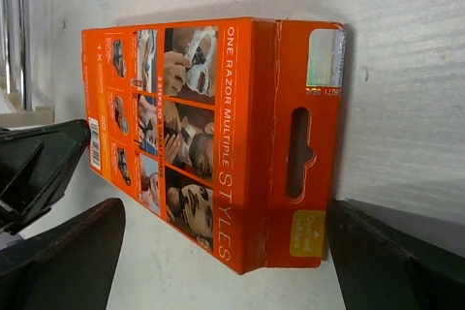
Query: my fingertips and the orange box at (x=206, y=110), less than 0.05m apart?
Result: yes
